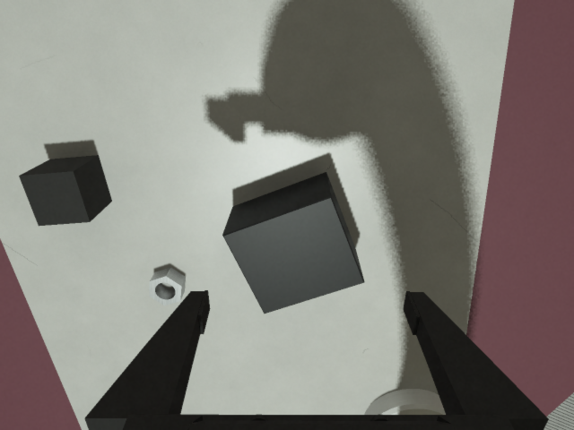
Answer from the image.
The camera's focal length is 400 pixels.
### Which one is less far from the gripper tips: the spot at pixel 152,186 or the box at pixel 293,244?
the box at pixel 293,244

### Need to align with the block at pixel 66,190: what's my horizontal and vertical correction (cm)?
15.4 cm to the left; 0.8 cm up

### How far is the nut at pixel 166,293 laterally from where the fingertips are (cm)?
10.9 cm to the left

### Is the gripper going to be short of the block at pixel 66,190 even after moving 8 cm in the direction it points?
yep

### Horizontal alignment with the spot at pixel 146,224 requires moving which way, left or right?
left

